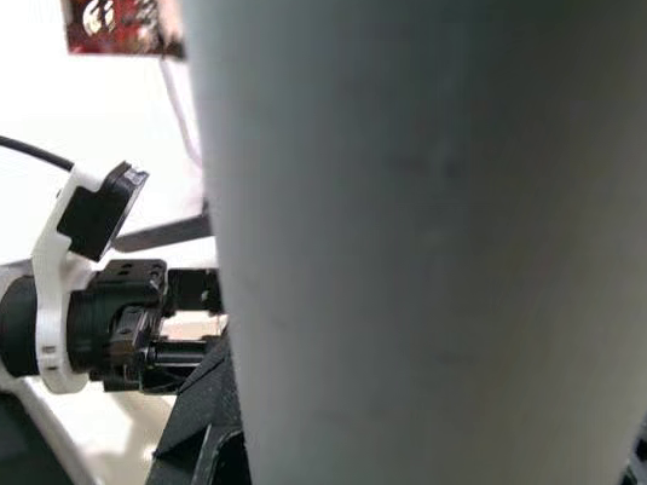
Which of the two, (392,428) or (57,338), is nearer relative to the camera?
(392,428)

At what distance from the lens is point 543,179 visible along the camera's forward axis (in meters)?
0.04

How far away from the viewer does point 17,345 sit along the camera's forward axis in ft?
0.83

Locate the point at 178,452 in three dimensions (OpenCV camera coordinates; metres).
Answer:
(-0.019, 0.028, 0.067)

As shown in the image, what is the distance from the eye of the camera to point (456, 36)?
35 mm

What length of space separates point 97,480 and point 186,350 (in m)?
0.11

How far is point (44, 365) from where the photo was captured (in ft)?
0.79

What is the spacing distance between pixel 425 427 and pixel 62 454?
1.061ft

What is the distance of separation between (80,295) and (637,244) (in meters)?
0.26

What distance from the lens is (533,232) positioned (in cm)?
3.9

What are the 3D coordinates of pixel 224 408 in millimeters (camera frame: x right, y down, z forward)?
(-14, 23, 69)

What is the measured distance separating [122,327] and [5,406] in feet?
0.55

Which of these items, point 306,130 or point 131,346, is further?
point 131,346

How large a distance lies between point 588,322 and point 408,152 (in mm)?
23

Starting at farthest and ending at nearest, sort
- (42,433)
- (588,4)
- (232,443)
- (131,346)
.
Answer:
1. (42,433)
2. (131,346)
3. (232,443)
4. (588,4)

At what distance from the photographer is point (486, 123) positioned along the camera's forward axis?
37mm

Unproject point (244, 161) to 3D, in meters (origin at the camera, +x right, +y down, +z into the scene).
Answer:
(-0.007, -0.007, 0.045)

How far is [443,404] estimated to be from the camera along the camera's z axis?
0.157 ft

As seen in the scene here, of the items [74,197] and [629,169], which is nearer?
[629,169]

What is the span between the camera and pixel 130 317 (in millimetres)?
245

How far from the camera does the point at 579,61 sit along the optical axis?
0.04 meters

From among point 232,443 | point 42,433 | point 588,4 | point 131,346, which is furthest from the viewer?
point 42,433

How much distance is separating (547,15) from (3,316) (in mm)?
287
